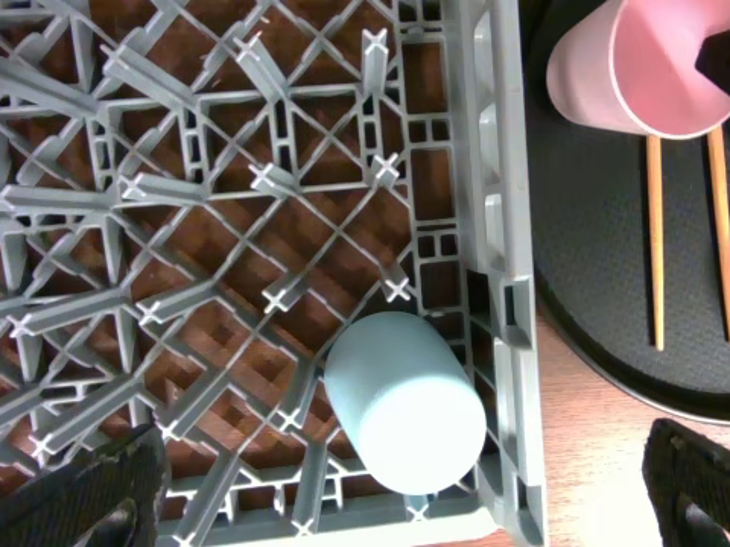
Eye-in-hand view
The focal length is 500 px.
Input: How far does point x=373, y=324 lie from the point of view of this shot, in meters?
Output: ~0.276 m
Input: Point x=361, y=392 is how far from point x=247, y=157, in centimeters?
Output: ~15.0 cm
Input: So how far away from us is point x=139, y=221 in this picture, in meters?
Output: ~0.297 m
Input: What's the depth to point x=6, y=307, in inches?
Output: ~11.2 in
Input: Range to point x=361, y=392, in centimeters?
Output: ~21.9 cm
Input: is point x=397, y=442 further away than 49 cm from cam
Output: No
